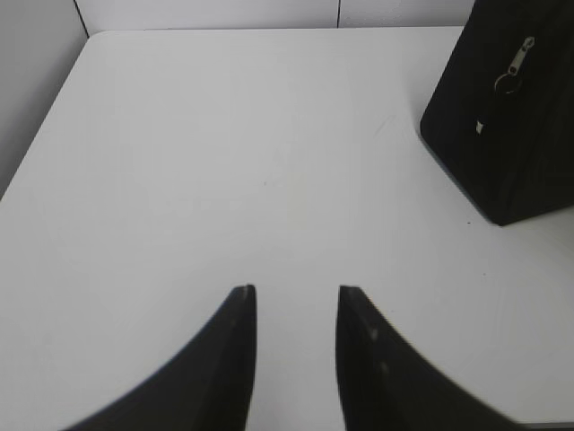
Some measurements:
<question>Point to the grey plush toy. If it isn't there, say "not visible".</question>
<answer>not visible</answer>
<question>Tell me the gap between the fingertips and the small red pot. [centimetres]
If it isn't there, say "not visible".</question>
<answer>not visible</answer>
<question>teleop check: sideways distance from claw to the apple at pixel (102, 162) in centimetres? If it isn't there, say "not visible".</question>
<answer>not visible</answer>
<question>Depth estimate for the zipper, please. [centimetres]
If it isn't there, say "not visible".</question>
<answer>37.1</answer>
